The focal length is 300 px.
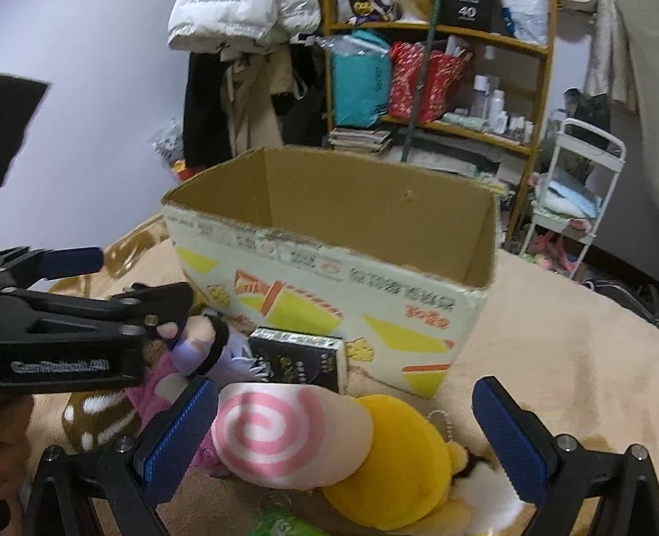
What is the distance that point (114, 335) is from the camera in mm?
77

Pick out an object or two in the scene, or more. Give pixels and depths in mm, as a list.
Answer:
- yellow plush doll [396, 467]: 133 mm

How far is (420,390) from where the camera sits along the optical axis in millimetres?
197

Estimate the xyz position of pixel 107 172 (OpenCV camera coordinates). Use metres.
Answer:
(-0.853, -0.382, 0.887)

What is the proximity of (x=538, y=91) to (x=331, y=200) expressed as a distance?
977 millimetres

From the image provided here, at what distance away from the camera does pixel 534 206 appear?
671mm

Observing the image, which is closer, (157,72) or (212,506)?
(212,506)

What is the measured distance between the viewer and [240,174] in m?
0.295

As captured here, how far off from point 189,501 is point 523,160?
1069 mm

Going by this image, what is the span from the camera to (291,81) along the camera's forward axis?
942mm

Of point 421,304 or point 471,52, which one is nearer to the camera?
point 421,304

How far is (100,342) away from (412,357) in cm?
16.7

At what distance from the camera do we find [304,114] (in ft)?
3.496

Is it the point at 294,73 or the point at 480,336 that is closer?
the point at 480,336

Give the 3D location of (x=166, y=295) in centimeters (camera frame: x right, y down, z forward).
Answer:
(-7.8, 1.2, 12.9)

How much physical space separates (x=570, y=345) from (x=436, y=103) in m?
0.807

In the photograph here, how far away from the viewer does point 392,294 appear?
0.156m

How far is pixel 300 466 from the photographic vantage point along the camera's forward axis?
0.109 m
